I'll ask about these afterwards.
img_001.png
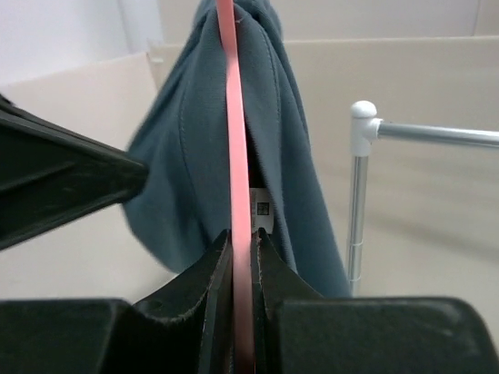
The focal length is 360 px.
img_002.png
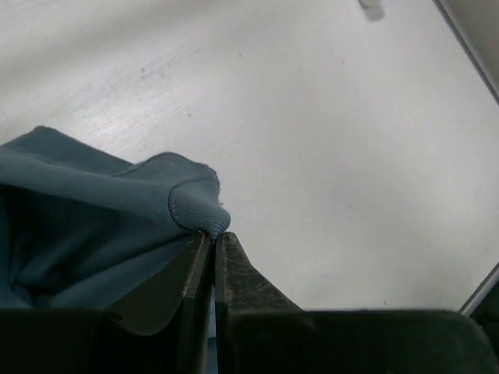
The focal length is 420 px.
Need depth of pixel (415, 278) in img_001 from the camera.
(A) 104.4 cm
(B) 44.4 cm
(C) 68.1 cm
(C)
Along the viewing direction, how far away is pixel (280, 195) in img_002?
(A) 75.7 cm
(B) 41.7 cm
(B)
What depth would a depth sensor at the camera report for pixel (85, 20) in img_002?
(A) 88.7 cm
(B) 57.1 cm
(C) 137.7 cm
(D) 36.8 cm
(D)
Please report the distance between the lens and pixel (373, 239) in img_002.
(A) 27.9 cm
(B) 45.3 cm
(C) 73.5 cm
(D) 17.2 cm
(B)
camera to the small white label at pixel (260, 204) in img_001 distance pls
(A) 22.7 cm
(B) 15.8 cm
(B)
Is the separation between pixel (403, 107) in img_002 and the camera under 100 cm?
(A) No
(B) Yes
(B)
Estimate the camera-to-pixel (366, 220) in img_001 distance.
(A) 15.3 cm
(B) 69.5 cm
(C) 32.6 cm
(B)
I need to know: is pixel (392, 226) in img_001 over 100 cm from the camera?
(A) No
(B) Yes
(A)
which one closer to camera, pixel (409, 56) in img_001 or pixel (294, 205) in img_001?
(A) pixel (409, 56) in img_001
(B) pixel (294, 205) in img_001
(B)
